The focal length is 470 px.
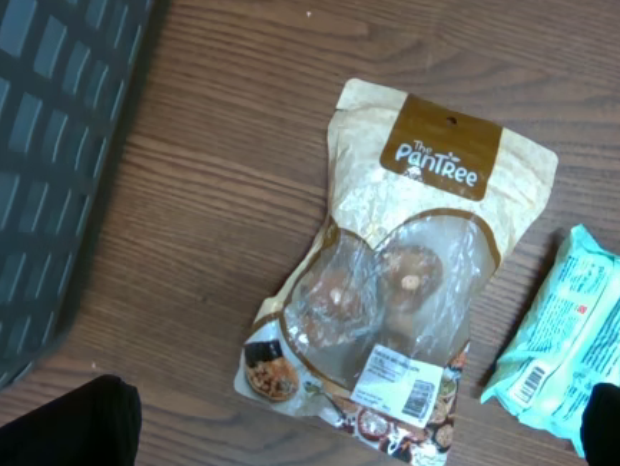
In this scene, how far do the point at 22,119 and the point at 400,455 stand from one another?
0.270 metres

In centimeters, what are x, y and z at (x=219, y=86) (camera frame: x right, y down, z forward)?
(-6.3, -10.3, 33.8)

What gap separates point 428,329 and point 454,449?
0.093 m

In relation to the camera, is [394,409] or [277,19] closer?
[394,409]

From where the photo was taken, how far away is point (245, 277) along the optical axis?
32.6 centimetres

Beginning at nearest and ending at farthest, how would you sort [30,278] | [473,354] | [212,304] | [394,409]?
[30,278]
[394,409]
[473,354]
[212,304]

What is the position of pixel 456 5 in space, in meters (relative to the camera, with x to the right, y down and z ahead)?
(0.104, -0.163, 0.324)

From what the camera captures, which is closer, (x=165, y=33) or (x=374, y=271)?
(x=374, y=271)

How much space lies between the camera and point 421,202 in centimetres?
28.5

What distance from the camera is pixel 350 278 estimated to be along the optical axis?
0.287 m

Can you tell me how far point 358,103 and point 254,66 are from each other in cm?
8.0

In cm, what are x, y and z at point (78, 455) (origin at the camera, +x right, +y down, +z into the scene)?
(-4.0, 3.8, 8.3)

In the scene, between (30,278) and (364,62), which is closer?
(30,278)

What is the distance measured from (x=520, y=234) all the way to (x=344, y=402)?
155 mm

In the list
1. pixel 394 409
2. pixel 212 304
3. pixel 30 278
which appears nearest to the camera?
pixel 30 278

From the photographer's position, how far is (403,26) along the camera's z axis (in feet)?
1.073

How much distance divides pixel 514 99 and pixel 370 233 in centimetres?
14.3

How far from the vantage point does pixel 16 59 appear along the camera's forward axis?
0.668 feet

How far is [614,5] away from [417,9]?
141 millimetres

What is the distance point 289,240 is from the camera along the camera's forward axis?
0.324m

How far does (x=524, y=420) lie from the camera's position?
28.6 centimetres

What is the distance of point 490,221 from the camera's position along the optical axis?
0.281 meters

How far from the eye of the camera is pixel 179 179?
0.336 metres
